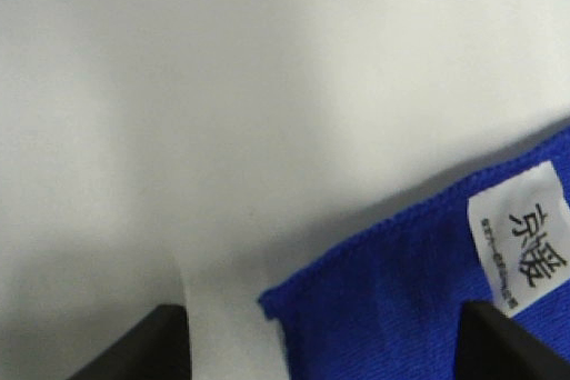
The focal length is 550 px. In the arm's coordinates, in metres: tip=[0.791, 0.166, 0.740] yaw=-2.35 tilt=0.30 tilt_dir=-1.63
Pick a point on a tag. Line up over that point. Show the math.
Tag: at (532, 240)
Going straight down, the gripper lands at: (309, 324)
Offset right in the image ≈ 0.054 m
Offset up in the image ≈ 0.021 m
Image right, in the arm's axes = (cos(yaw), sin(yaw)) = (cos(-2.35), sin(-2.35)) = (-0.703, -0.711)
Image up, in the arm's axes = (-sin(yaw), cos(yaw)) = (0.711, -0.703)
Move = offset right × image right + offset up × image up = 0.054 × (-0.703, -0.711) + 0.021 × (0.711, -0.703) = (-0.023, -0.053) m
Goal = tip + move = (0.791, 0.166) + (-0.023, -0.053) = (0.768, 0.113) m
Length of the move = √((-0.023)² + (-0.053)²) = 0.058 m
Lined up before the move (within 0.02 m)? 0.058 ≥ 0.02, so no
